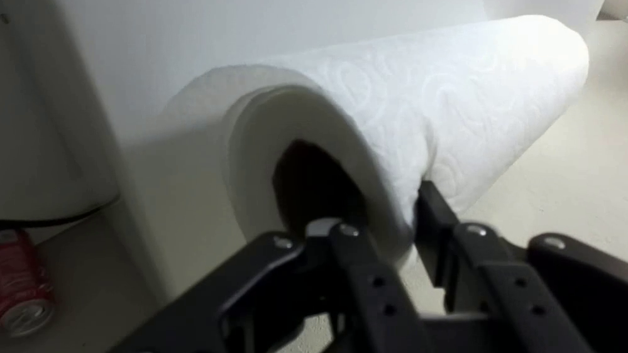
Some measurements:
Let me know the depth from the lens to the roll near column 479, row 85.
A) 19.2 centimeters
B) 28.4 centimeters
A
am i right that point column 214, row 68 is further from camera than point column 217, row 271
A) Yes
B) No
A
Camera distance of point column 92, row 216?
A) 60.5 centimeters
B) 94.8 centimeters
A
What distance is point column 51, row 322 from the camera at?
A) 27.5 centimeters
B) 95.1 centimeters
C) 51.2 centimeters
C
